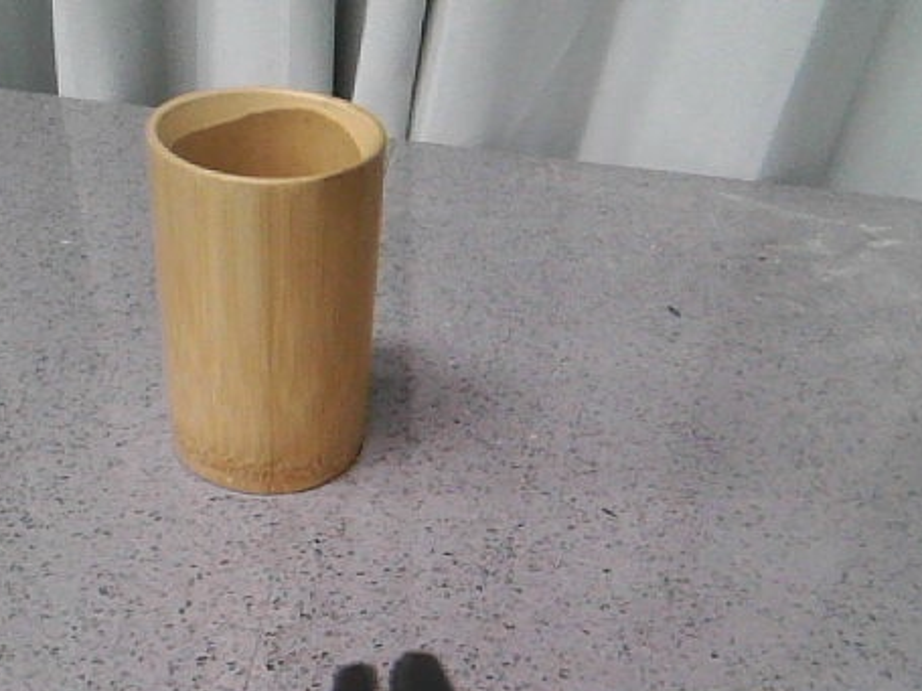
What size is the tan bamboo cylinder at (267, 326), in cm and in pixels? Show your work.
Physical size ≈ 14.9 cm
Endpoints: (267, 90), (267, 491)
Apparent size = 491 − 90 = 401 px
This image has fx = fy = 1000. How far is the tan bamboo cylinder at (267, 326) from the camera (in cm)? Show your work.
Distance = focal length × physical size / apparent size = 1000 × 14.9 / 401 = 37.2 cm
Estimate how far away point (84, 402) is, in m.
0.423
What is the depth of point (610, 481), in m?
0.411
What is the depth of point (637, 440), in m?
0.434
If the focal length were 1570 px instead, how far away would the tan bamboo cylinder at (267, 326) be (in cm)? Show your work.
Distance = focal length × physical size / apparent size = 1570 × 14.9 / 401 = 58.3 cm
